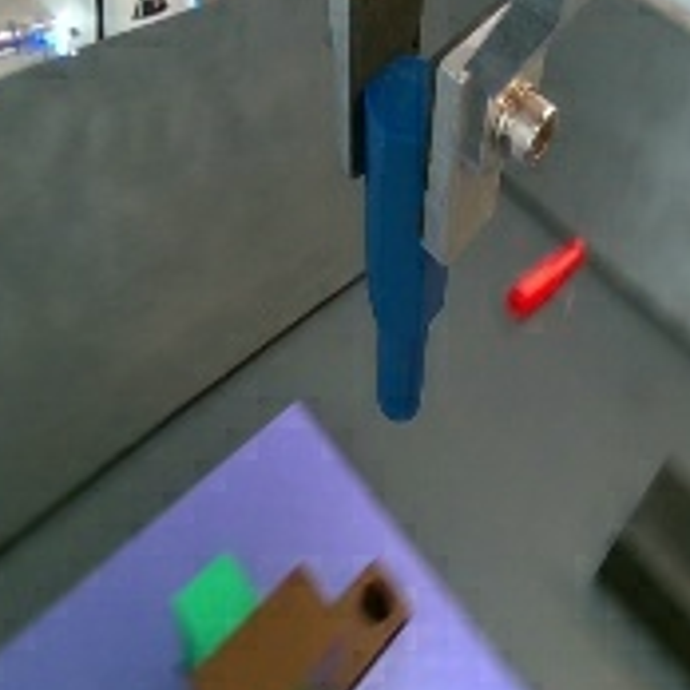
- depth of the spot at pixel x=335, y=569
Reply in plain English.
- It's 14.6 inches away.
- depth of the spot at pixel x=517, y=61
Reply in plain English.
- It's 4.0 inches away.
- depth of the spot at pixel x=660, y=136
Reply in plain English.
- It's 23.6 inches away.
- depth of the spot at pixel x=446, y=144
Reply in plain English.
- It's 4.7 inches away.
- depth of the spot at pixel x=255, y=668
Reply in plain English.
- It's 10.3 inches away.
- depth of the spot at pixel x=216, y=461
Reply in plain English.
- It's 18.3 inches away.
